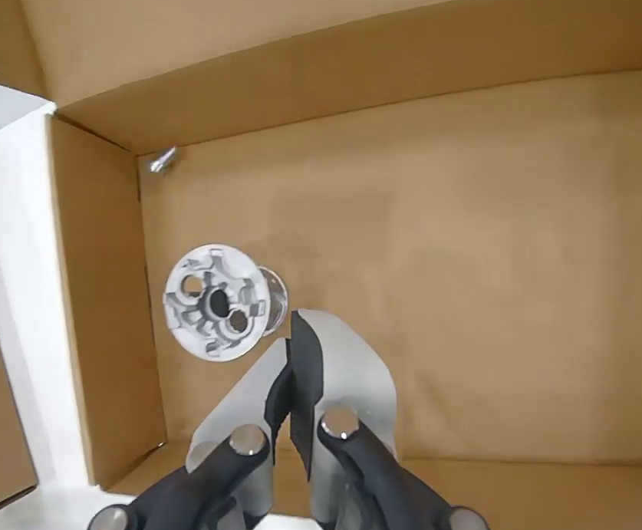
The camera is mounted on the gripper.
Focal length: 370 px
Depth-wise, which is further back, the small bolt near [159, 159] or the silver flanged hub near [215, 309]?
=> The small bolt.
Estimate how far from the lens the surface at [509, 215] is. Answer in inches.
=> 8.0in.
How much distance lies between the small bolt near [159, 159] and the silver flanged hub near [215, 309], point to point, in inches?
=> 4.7in.
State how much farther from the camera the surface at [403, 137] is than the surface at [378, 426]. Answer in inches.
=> 5.0in.
